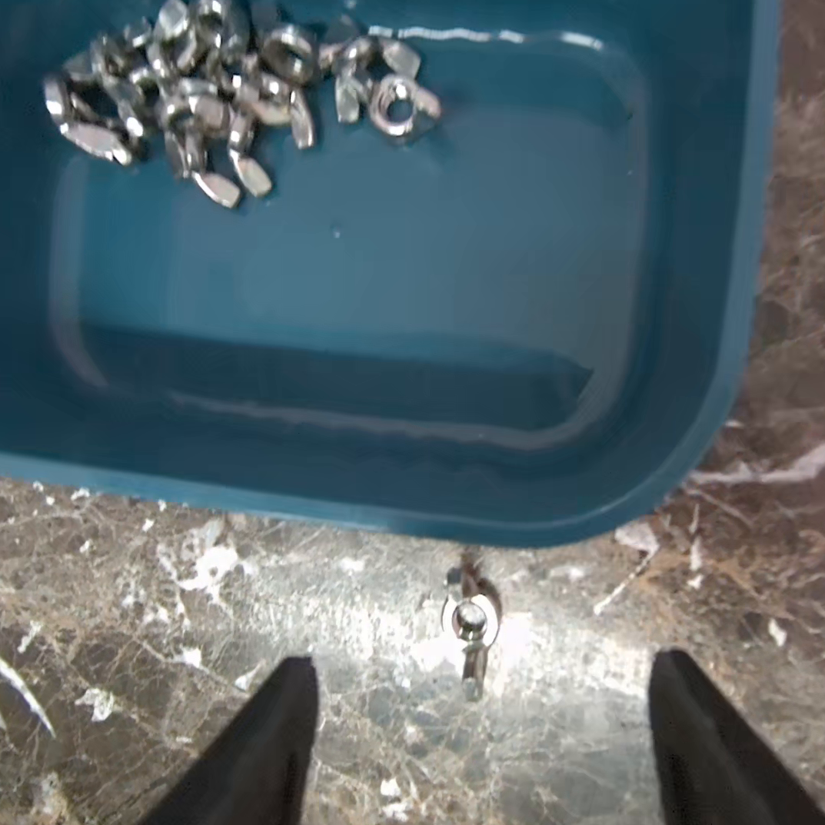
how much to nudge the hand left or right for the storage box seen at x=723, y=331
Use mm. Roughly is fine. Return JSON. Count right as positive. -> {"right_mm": 53}
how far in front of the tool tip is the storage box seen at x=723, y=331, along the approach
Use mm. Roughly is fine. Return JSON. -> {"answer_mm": 43}
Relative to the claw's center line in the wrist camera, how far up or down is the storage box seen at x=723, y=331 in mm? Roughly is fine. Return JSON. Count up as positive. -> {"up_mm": 49}
